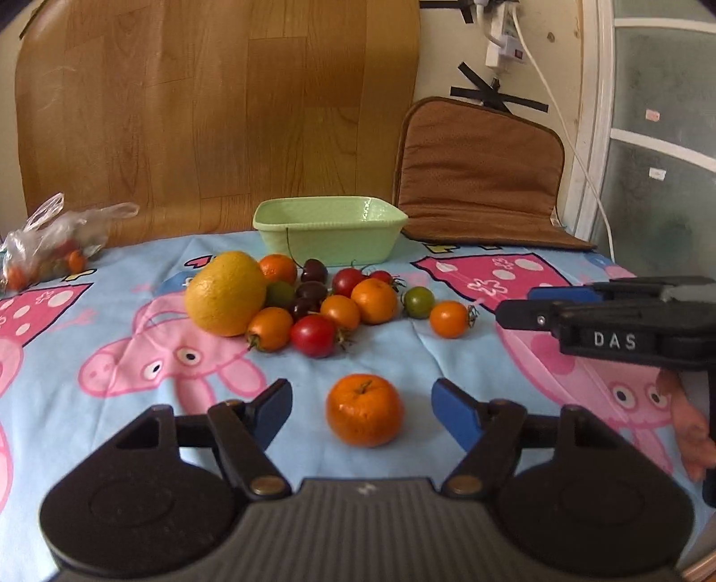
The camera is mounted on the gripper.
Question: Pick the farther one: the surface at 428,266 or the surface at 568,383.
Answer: The surface at 428,266.

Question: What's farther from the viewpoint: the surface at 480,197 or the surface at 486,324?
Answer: The surface at 480,197.

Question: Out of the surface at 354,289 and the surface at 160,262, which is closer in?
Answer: The surface at 354,289.

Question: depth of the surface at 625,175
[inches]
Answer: About 19.6 inches.

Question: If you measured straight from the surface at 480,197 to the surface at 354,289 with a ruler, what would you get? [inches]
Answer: About 17.1 inches.

